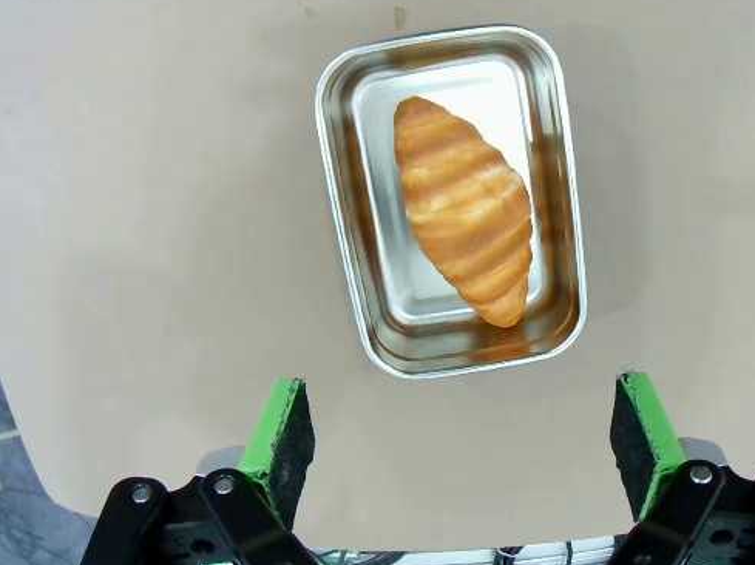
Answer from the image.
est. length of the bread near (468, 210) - 0.12 meters.
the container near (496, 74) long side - 0.20 meters.
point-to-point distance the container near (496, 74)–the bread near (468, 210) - 0.09 meters.
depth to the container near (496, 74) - 0.32 meters.
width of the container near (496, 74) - 0.14 meters.
